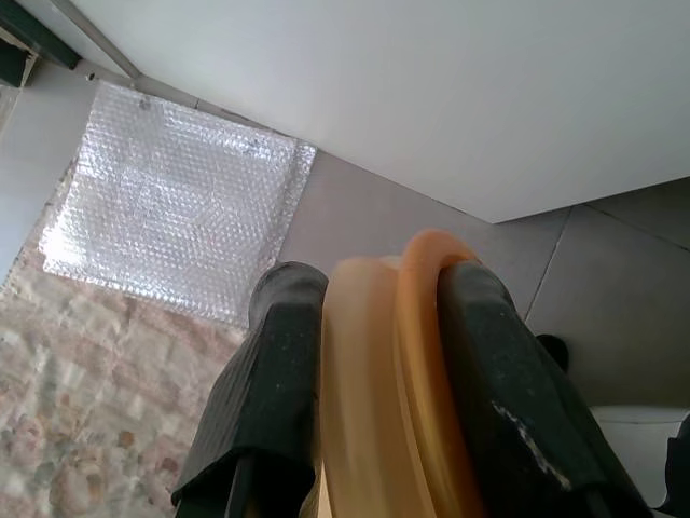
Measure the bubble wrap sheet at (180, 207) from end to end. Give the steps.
Physical size ≈ 31.0 cm
Edges: (73, 176), (283, 238)
Size in the image = √((283 - 73)² + (238 - 176)²) = 219 px
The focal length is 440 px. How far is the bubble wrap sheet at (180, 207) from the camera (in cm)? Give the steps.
Distance = focal length × physical size / size in the image = 440 × 31.0 / 219 = 62.3 cm
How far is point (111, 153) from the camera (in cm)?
61.5
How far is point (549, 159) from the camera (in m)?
0.357
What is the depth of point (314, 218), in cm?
63.4
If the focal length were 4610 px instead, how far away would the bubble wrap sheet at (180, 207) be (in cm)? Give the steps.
Distance = focal length × physical size / size in the image = 4610 × 31.0 / 219 = 652.6 cm
